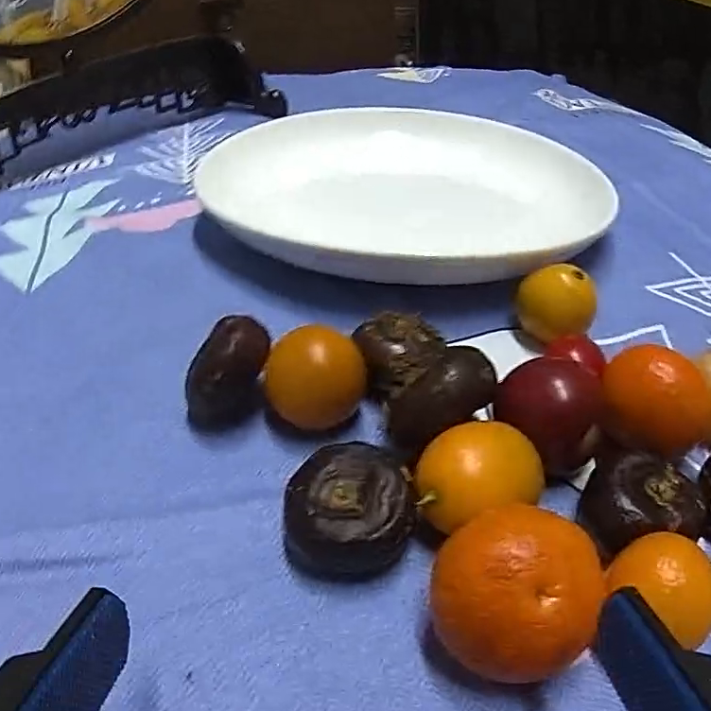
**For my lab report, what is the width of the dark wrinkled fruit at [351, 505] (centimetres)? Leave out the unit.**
3.8

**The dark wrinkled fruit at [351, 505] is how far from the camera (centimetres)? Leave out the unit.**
16.5

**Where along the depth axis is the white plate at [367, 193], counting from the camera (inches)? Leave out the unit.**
14.0

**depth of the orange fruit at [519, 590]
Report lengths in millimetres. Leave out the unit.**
126

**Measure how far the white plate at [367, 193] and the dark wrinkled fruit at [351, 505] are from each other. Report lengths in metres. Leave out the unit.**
0.260

